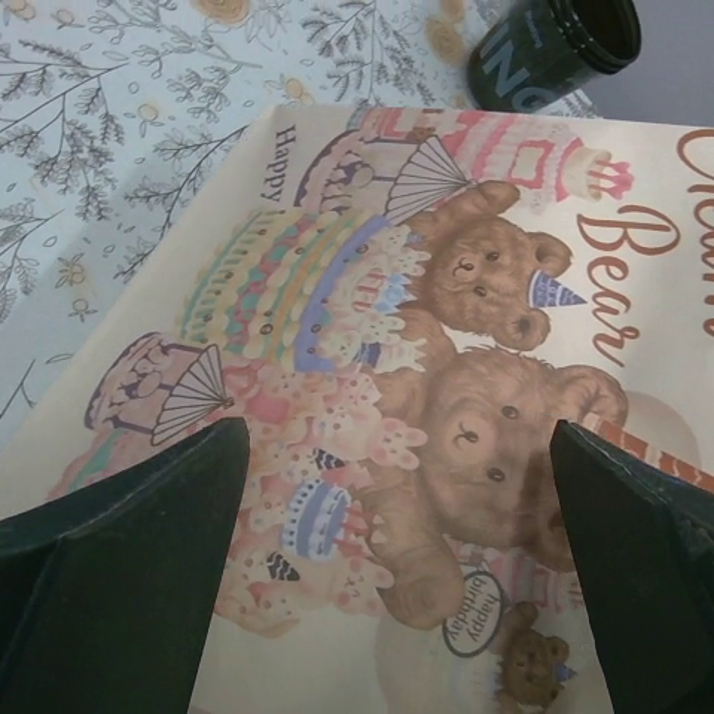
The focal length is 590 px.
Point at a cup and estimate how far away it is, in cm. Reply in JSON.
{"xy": [551, 45], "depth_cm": 37.9}
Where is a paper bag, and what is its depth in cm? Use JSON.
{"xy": [405, 289], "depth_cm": 18.7}
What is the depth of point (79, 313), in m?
0.257
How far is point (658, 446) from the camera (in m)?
0.148
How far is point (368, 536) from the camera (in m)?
0.148
